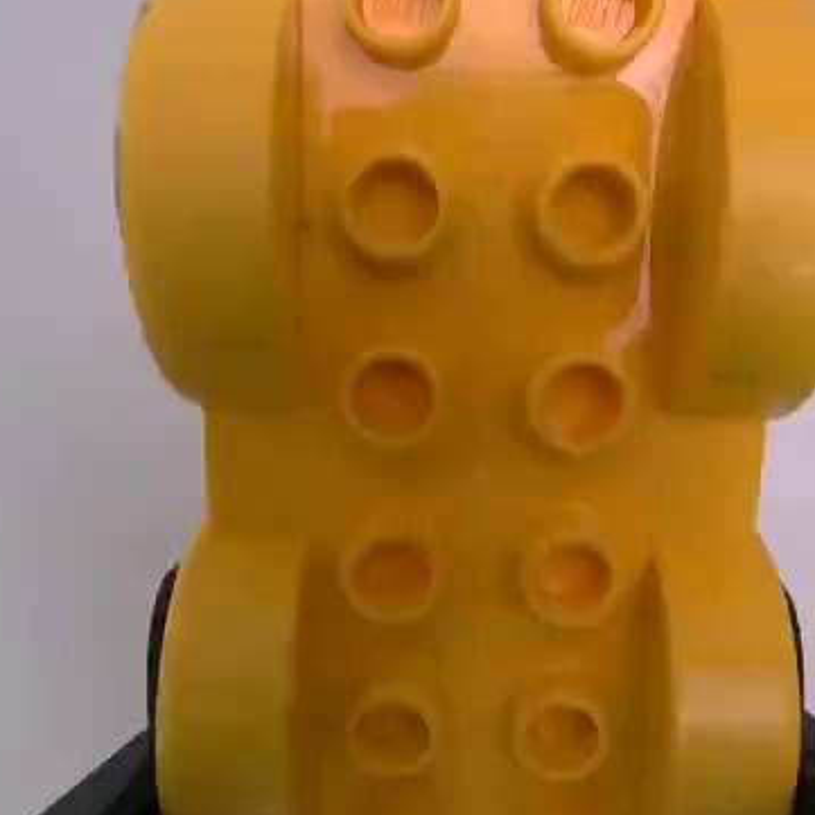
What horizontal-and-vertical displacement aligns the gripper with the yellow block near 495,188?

right 1 mm; up 59 mm

